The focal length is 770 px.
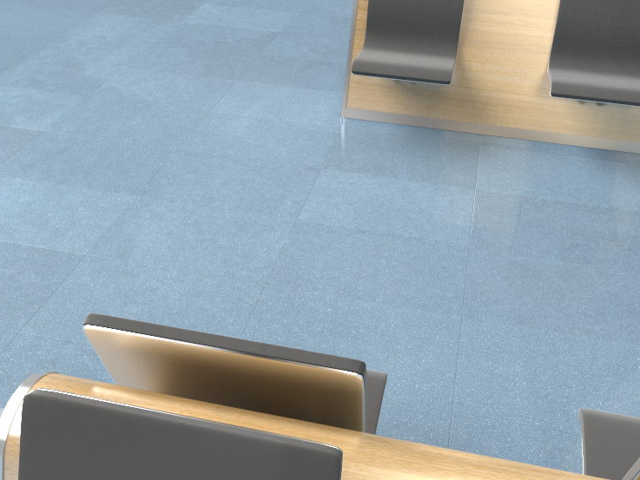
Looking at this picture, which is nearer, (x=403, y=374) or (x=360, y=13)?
(x=403, y=374)

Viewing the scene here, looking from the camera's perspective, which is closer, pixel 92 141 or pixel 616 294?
pixel 616 294

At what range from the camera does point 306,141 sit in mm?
3979

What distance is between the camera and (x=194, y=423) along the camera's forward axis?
1.12 meters

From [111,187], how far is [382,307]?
1448 millimetres

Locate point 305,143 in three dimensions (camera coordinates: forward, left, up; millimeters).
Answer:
(3962, 76, 497)

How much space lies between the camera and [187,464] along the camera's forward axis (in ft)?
3.69

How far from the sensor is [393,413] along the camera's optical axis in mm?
2381

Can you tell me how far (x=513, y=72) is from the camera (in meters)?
4.04

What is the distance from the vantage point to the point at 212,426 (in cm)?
112

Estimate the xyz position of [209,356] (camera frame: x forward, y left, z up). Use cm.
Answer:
(129, 19, -20)

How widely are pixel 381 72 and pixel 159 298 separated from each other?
1671mm

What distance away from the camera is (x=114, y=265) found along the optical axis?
2991 mm

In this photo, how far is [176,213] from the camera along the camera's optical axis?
3330mm

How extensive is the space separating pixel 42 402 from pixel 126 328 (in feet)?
0.65

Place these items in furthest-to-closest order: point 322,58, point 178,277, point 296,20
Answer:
1. point 296,20
2. point 322,58
3. point 178,277

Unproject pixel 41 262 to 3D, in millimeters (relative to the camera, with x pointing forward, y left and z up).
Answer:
(2988, 1084, -88)

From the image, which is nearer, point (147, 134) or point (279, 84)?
point (147, 134)

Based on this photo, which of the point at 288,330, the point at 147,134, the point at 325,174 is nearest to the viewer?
the point at 288,330

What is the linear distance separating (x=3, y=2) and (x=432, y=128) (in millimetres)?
3663

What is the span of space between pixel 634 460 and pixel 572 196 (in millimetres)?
2036

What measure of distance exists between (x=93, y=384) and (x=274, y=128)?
9.46 feet

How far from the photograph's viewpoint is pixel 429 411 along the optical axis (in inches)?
94.2
